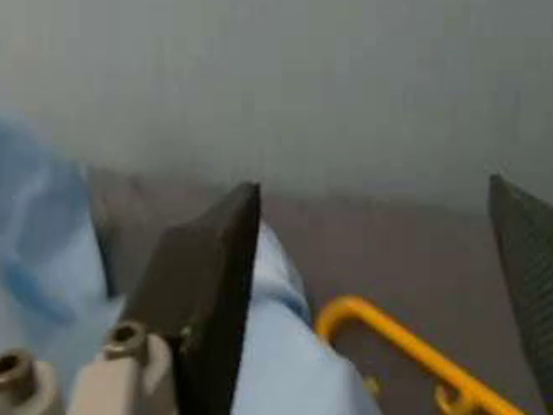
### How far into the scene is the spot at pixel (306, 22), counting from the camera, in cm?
52.8

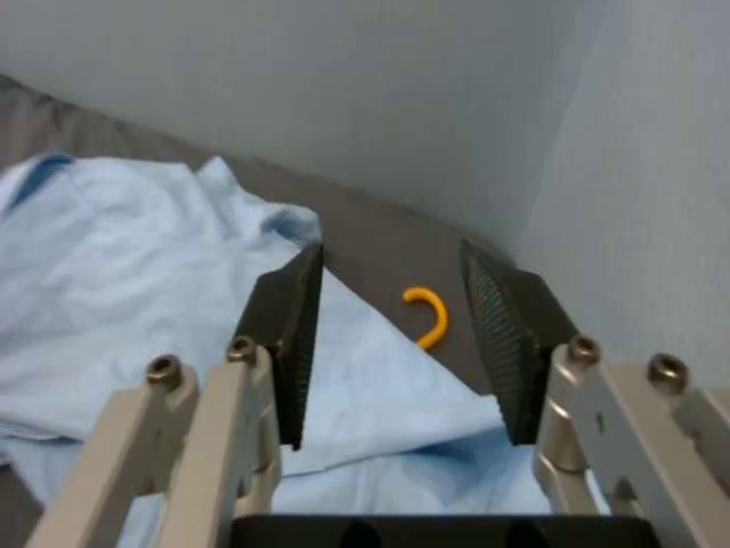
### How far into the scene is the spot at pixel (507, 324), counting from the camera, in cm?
10.2

